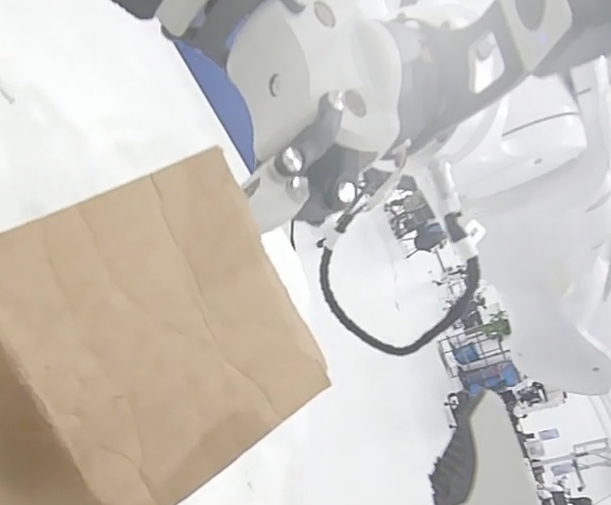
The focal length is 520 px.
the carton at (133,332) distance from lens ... 13 cm
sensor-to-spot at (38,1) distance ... 34 cm
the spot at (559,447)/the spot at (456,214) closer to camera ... the spot at (456,214)
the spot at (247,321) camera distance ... 15 cm
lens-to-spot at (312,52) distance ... 22 cm
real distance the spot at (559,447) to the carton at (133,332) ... 743 cm
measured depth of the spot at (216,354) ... 14 cm
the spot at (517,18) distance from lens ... 19 cm
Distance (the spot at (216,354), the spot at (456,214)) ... 18 cm
